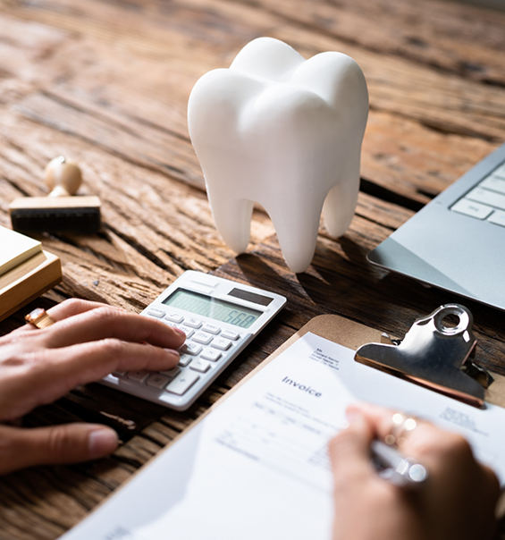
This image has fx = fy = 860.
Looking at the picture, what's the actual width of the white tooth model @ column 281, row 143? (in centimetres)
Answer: It measures about 9.6 centimetres.
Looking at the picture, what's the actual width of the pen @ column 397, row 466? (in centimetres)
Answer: It measures about 1.3 centimetres.
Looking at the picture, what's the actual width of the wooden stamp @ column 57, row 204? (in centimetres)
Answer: It measures about 6.1 centimetres.
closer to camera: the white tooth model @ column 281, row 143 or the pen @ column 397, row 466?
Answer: The pen.
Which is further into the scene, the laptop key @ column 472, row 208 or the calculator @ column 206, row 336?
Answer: The laptop key is further away.
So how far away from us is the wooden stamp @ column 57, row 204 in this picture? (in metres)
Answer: The depth is 0.601 metres.
